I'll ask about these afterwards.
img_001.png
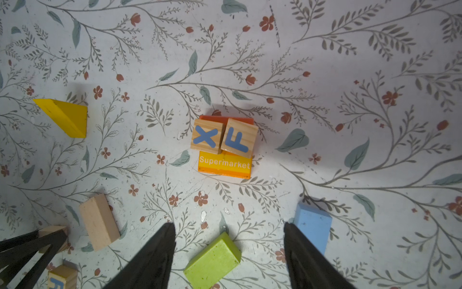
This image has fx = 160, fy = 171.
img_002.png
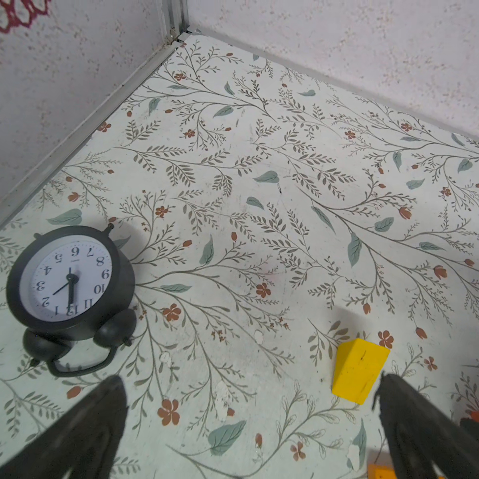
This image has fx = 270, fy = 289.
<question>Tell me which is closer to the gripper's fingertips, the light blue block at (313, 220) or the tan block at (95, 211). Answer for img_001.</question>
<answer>light blue block</answer>
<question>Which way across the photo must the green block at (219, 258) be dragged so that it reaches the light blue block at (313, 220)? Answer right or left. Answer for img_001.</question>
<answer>right</answer>
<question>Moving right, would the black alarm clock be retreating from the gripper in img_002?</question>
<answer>No.</answer>
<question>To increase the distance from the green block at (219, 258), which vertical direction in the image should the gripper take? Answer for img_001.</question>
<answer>up</answer>
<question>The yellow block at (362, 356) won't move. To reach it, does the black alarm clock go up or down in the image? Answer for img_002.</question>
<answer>down</answer>
